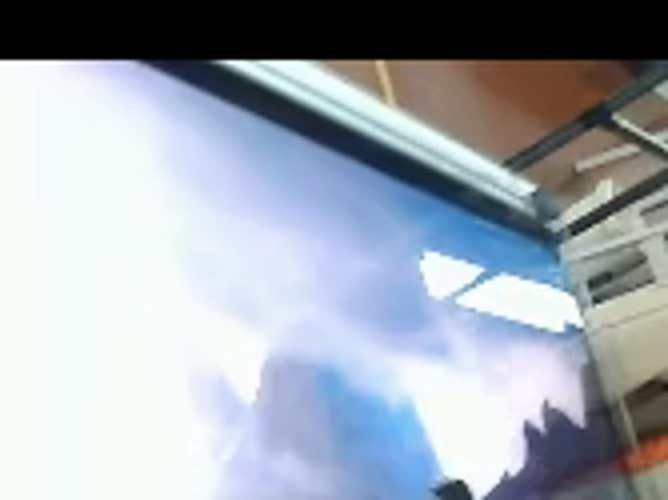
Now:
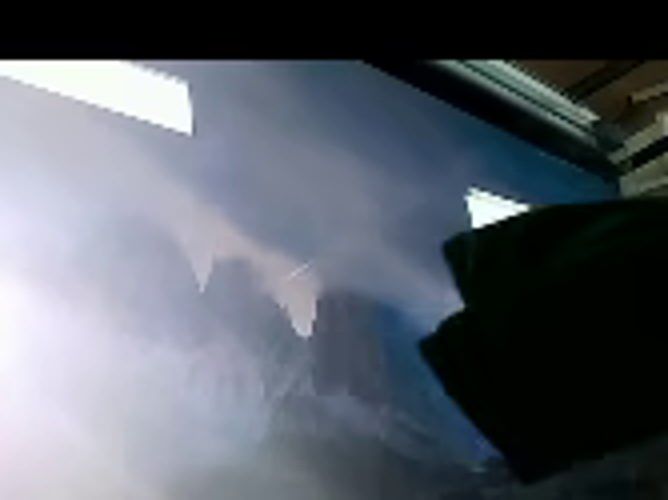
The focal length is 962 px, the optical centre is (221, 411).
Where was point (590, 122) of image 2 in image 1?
[528, 193]
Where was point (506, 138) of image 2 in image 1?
[445, 207]
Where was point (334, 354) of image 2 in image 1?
[280, 417]
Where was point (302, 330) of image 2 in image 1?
[245, 394]
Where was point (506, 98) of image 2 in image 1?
[444, 170]
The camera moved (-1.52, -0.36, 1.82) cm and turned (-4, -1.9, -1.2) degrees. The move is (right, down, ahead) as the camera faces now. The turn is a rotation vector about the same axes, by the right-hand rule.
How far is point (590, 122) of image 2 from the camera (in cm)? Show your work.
Same point in image 1: (528, 193)
Lens distortion: small
Corrected for the turn = (528, 193) rotated by (4, 1.9, 1.2) degrees = (575, 125)
Shift in x = 575 − 590 = -15 px
Pixels from centre = 575 − 221 = 354 px
Depth = (focal length × move right − pixels from centre × move ahead) / shift = (962 × (-1.52) − 354 × 1.82) / (-15) = (-1462.24 − 644.28) / (-15) = -2106.52 / (-15) = 140.4 cm
